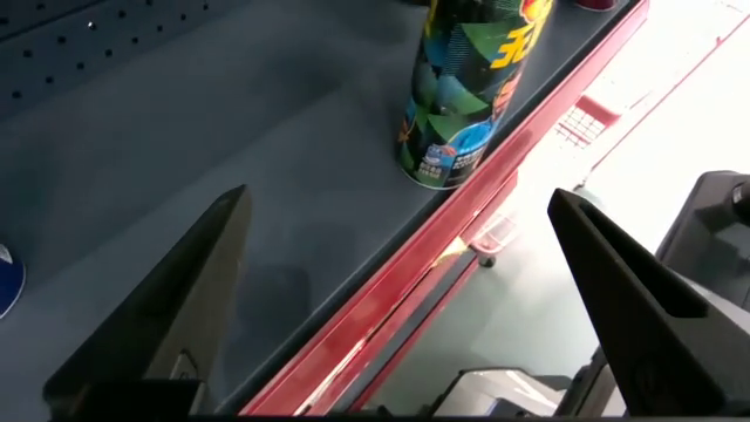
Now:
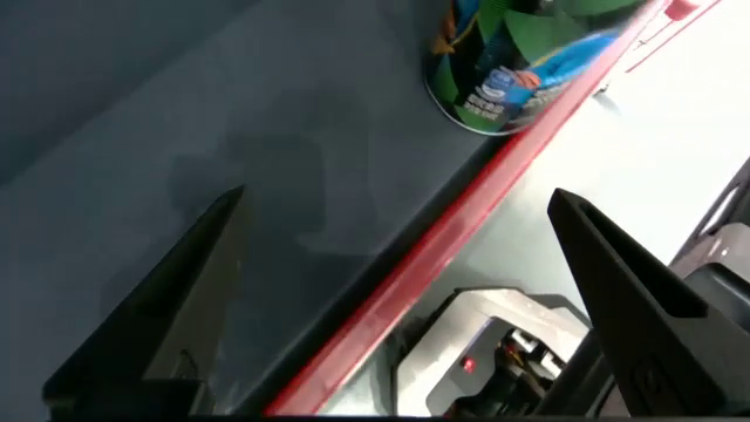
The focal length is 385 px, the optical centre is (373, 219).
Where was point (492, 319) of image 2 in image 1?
[498, 400]
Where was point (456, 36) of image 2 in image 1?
[408, 130]
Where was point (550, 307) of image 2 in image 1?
[555, 389]
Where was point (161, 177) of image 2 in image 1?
hidden
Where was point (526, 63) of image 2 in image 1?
[445, 141]
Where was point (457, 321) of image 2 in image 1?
[464, 402]
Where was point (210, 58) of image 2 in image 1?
[263, 149]
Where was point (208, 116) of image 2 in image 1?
[261, 181]
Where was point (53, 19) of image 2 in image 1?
[173, 131]
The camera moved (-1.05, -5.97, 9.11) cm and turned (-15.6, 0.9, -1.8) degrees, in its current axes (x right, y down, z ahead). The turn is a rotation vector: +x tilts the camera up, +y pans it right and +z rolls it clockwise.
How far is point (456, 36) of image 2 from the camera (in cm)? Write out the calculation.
Same point in image 1: (408, 130)
Lens distortion: small
Without the rotation = (408, 130) rotated by (15.6, -0.9, 1.8) degrees = (410, 10)
Shift in x = 410 - 456 = -46 px
Pixels from centre = 410 - 373 = 37 px
Depth = (focal length · move right - pixels from centre · move ahead) / shift = (385 · (-1.05) - 37 · 9.11) / (-46) = (-404.25 - 337.07) / (-46) = -741.32 / (-46) = 16.1 cm
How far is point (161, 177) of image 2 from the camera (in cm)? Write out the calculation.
Same point in image 1: hidden, so can't triangulate
Depth ≈ 16.4 cm
